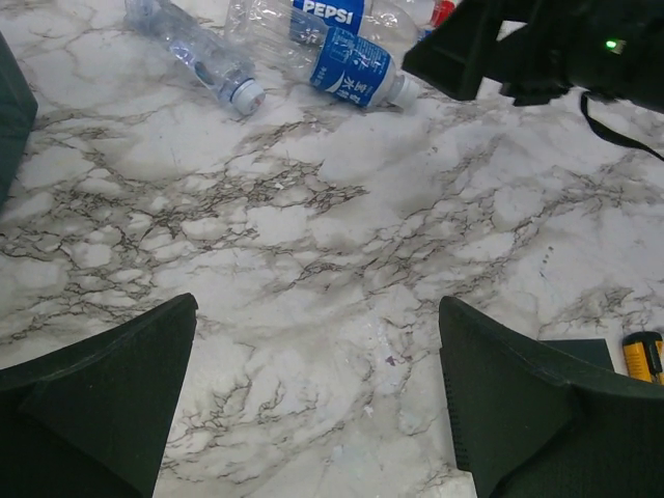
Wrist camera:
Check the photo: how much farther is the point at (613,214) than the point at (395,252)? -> Around 78 mm
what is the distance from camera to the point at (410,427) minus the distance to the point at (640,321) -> Around -88 mm
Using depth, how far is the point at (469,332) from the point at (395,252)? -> Around 283 mm
